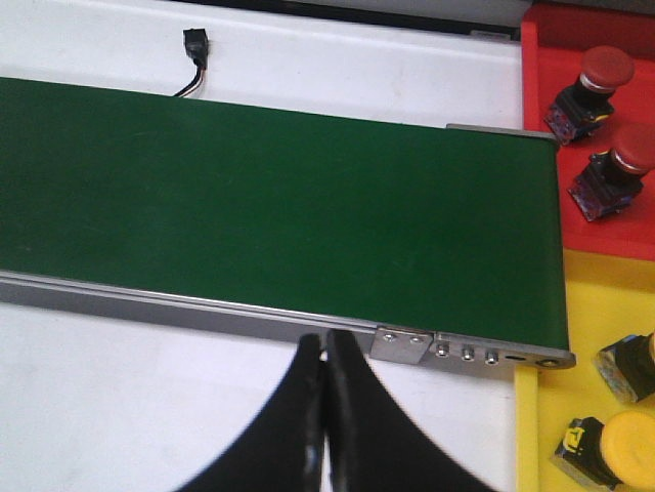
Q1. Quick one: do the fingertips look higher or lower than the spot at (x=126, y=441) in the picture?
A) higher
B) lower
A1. A

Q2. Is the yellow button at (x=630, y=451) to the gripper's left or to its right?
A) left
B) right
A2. B

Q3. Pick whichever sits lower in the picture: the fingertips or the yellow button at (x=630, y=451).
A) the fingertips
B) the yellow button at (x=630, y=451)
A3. B

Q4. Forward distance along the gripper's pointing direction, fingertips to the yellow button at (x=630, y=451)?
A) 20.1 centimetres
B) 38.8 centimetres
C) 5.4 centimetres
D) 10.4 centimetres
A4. D

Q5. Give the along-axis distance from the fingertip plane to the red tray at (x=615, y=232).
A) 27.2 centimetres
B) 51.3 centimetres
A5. A

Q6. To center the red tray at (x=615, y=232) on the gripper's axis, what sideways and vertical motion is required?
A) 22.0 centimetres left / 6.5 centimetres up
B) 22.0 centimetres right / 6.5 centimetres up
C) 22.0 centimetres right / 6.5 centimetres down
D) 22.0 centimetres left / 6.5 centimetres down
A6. C

